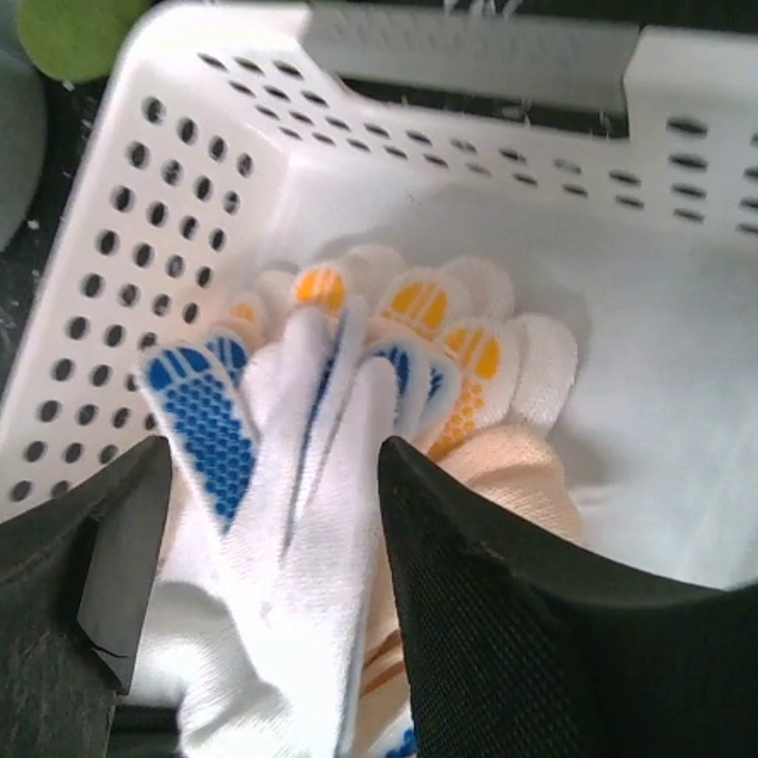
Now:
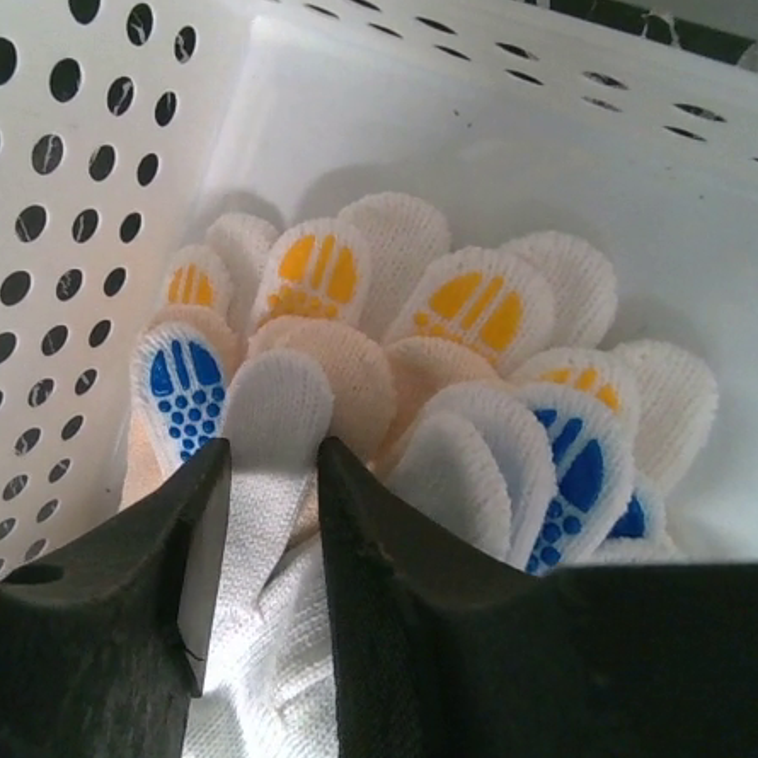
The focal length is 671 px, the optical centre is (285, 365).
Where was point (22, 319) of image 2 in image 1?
[130, 320]
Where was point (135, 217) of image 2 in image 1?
[208, 270]
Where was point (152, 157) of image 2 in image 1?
[221, 233]
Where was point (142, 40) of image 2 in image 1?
[218, 160]
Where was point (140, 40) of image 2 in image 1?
[217, 160]
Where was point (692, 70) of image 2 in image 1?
[492, 127]
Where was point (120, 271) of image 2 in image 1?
[194, 306]
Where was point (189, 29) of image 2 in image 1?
[248, 158]
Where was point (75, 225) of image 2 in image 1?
[169, 266]
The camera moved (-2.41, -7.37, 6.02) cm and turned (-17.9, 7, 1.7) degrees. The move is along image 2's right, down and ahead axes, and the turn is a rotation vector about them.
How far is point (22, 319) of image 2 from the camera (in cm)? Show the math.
Match in image 1: (130, 320)
Lens distortion: small
Without the rotation = (130, 320) rotated by (17.9, -7, -1.7) degrees = (20, 98)
Disparity in y = 98 - 319 = -221 px
Pixels from centre = 98 - 365 = -267 px
Depth = (focal length * move down - pixels from centre * move ahead) / disparity = (671 * (-7.37) - (-267) * 6.02) / (-221) = (-4945.27 - (-1607.34)) / (-221) = -3337.93 / (-221) = 15.1 cm
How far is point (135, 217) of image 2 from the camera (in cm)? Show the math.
Match in image 1: (208, 270)
Lens distortion: small
Without the rotation = (208, 270) rotated by (17.9, -7, -1.7) degrees = (104, 37)
Disparity in y = 37 - 217 = -180 px
Pixels from centre = 37 - 365 = -328 px
Depth = (focal length * move down - pixels from centre * move ahead) / disparity = (671 * (-7.37) - (-328) * 6.02) / (-180) = (-4945.27 - (-1974.56)) / (-180) = -2970.71 / (-180) = 16.5 cm
